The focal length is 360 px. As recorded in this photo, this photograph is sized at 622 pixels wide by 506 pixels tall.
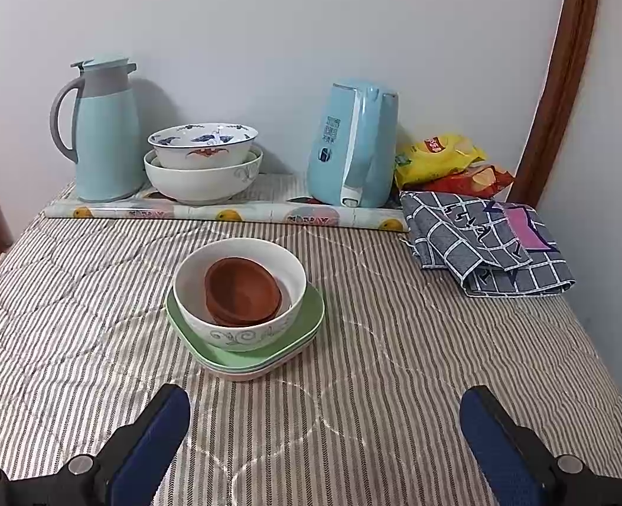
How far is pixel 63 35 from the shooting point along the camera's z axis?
1.582 ft

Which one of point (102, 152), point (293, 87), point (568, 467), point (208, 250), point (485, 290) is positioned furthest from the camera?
point (293, 87)

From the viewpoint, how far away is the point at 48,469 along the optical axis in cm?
21.1

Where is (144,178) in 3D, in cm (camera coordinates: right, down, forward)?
(-30.3, -14.0, 60.6)

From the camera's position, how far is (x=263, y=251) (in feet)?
1.20

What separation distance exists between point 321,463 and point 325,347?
0.13 metres

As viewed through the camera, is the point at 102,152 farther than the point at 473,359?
Yes

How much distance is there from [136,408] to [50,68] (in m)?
0.67

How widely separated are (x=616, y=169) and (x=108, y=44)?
0.95 m

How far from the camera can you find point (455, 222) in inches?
20.42

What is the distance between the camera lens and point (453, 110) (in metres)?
0.66

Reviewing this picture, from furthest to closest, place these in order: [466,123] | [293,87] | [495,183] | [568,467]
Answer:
[466,123]
[293,87]
[495,183]
[568,467]

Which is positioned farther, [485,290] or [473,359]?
[485,290]

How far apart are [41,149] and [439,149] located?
0.81m

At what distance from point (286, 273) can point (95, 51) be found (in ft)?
1.91

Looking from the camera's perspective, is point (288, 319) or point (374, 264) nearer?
point (288, 319)

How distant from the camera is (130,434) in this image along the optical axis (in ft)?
0.25

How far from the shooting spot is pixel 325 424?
29.3 centimetres

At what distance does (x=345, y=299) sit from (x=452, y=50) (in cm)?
53.0

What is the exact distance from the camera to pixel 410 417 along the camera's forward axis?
0.996ft

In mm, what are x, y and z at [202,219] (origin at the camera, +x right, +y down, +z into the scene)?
(-162, -53, 527)

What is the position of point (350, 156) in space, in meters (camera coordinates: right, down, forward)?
(0.058, -0.145, 0.528)

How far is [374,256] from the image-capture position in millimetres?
508
